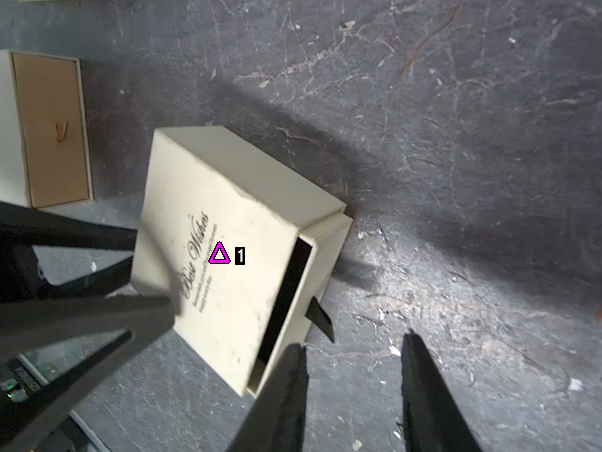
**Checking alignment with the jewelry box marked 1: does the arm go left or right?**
Left.

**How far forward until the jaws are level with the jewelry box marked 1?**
0.044 meters.

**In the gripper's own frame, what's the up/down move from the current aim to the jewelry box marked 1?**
Up: 0.005 meters.

